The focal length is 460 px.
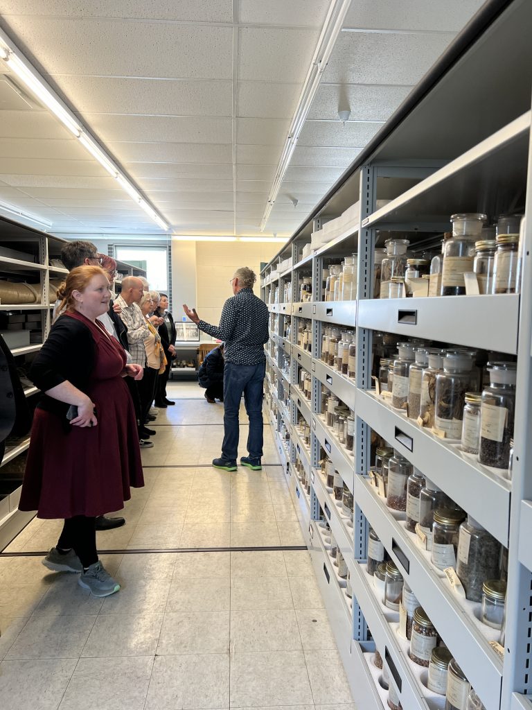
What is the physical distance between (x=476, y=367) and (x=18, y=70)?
11.2 feet

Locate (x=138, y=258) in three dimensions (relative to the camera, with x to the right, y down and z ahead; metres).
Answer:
(-2.84, -2.14, 10.18)

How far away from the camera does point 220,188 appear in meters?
6.18

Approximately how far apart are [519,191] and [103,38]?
2.67 m

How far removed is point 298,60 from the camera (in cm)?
299

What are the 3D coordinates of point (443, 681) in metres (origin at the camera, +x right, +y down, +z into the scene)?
(0.44, 0.82, 1.14)

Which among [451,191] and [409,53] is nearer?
[451,191]

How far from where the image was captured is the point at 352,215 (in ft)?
6.03

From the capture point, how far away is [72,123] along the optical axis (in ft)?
12.8

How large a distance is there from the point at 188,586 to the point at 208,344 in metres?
6.76

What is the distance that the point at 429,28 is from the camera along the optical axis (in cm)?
259

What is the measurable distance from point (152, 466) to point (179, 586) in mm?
1867

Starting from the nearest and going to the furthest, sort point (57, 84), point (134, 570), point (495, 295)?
point (495, 295), point (134, 570), point (57, 84)

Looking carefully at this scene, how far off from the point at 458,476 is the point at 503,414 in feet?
0.54

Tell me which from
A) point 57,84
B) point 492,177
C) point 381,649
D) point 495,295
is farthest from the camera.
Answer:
point 57,84

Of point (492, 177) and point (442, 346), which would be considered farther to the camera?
point (442, 346)

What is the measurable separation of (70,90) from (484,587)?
13.1 ft

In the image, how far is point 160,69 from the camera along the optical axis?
310 cm

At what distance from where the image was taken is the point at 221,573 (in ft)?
8.18

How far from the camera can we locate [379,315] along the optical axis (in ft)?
4.88

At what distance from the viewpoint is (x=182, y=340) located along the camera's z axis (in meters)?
9.22

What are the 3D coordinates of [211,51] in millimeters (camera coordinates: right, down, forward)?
(-343, -1912, 2885)

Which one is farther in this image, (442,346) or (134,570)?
(134,570)
